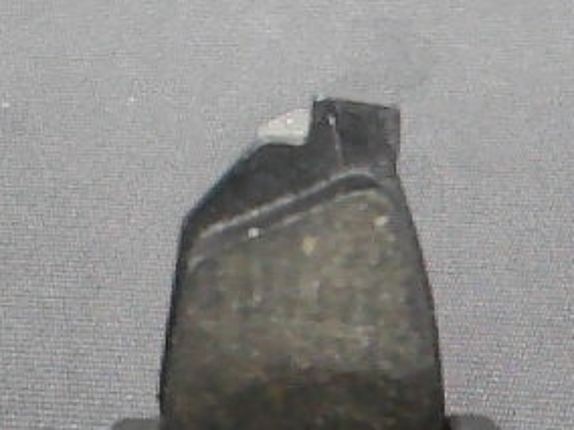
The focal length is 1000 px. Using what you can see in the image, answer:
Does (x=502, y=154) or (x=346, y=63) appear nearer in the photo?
(x=502, y=154)

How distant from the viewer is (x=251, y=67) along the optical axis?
1.504 ft

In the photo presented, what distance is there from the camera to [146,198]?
40.8 centimetres

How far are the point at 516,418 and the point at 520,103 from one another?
0.511 feet

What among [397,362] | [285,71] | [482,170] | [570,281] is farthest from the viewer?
[285,71]

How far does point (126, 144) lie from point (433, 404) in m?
0.327

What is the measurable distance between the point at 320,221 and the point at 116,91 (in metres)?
0.346

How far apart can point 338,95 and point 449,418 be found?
1.092 feet

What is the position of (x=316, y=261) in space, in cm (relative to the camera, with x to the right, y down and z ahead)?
(0.3, 0.6, 11.8)

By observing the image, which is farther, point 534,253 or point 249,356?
point 534,253

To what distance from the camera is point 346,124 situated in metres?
0.135

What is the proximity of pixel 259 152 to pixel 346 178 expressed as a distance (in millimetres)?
17

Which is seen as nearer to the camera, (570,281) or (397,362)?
(397,362)

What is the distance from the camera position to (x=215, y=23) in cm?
48.0

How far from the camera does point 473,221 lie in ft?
1.292

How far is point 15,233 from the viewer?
1.312ft

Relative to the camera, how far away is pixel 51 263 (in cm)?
38.9

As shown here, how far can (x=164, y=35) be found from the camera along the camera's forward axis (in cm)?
47.6

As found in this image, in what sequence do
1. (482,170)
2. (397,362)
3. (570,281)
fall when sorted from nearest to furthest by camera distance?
(397,362), (570,281), (482,170)

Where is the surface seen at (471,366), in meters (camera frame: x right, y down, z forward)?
(0.065, 0.054, 0.351)

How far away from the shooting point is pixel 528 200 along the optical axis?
1.310 ft

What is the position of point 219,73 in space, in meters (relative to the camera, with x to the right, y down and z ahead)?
(-0.031, -0.064, 0.456)

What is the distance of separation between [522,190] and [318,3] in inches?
5.88
